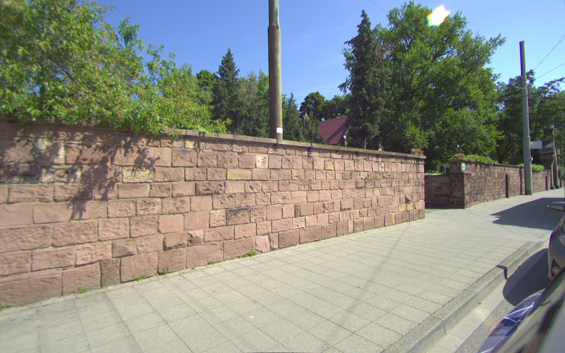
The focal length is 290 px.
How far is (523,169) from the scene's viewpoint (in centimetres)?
2006

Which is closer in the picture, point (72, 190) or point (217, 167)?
point (72, 190)

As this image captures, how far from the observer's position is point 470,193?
12826 mm

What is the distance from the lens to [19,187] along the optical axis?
120 inches

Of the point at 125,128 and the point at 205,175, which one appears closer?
the point at 125,128

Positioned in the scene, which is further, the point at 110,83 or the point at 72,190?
the point at 110,83

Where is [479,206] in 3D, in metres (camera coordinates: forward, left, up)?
(12.78, -8.80, -1.41)

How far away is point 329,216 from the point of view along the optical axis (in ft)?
20.5

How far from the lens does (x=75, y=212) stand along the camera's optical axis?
3.34m

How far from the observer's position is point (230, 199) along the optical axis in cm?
469

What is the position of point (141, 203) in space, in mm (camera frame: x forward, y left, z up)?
(3812, 1797, -376)

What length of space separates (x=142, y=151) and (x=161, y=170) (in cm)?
34

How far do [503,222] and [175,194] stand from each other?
955 centimetres

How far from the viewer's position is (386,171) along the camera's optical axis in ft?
25.7

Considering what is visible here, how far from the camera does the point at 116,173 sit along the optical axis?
11.9 ft

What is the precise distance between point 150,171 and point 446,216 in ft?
32.1

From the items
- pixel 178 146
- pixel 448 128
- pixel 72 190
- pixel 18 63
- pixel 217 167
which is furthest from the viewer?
pixel 448 128

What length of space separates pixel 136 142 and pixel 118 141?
215mm

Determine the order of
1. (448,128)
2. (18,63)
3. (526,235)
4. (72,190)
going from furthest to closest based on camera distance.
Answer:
(448,128)
(526,235)
(72,190)
(18,63)

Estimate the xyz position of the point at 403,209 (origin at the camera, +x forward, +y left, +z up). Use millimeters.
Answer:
(8394, -3571, -1011)

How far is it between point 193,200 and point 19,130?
208 cm

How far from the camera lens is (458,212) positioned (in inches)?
426

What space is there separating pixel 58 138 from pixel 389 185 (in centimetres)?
724
